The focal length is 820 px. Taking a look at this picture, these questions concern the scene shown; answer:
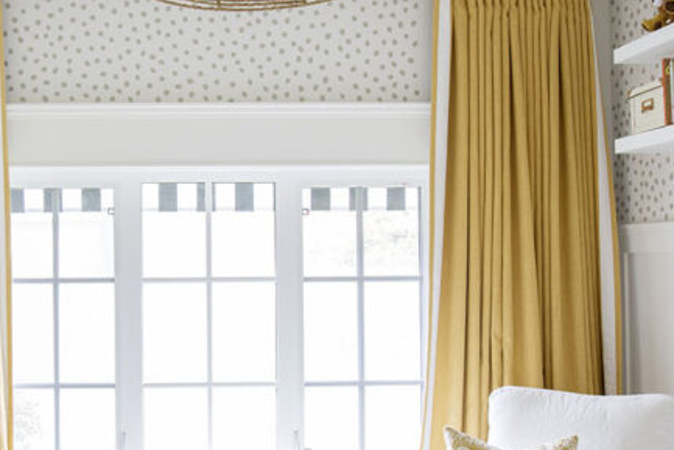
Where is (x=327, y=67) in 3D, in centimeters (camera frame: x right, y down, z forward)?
(-5, -59, 312)

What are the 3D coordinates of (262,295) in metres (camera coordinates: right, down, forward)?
(-0.30, 0.28, 3.18)

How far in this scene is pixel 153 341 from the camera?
10.1ft

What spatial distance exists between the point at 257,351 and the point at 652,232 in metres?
1.48

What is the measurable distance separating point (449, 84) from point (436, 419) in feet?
4.06

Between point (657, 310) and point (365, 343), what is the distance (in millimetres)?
1036

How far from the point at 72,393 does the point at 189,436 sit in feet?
1.58

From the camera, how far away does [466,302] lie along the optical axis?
120 inches

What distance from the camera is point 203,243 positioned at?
10.3ft

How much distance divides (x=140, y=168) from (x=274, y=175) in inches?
20.4

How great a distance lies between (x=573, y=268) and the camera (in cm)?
310

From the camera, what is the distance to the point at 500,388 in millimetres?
2885

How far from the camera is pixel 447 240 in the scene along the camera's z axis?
122 inches

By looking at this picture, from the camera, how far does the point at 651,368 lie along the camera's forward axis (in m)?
3.06

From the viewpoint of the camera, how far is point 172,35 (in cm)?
301

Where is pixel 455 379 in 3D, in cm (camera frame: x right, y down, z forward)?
(41, 56, 303)

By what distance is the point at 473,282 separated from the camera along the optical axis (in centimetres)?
305

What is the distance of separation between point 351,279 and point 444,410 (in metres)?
0.60
